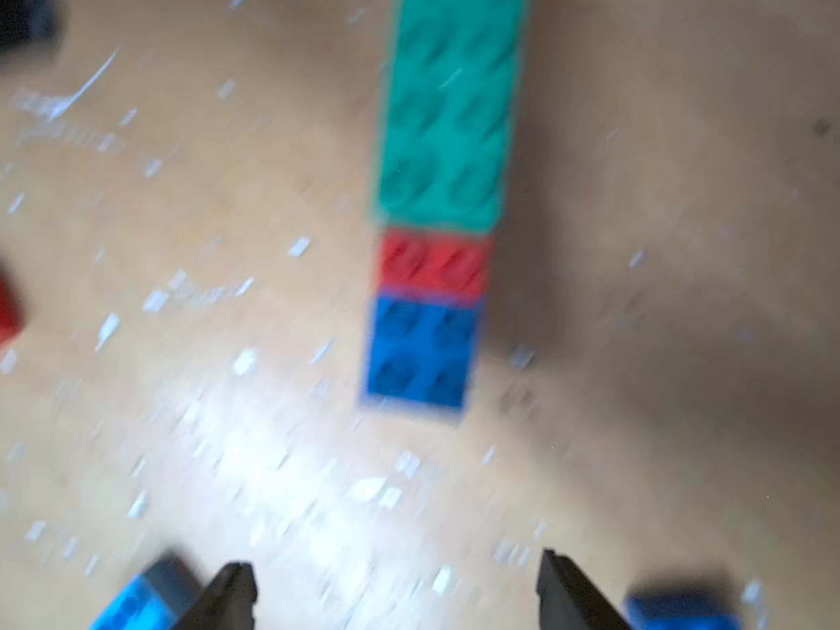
If pixels are streamed from the bottom row upward, does the green brick @ [455, 72] arrive after the blue brick @ [424, 335]?
=> yes
If detections are sorted by top-left-origin y in ascending order, which comes first, the green brick @ [455, 72] or the blue brick @ [424, 335]?
=> the green brick
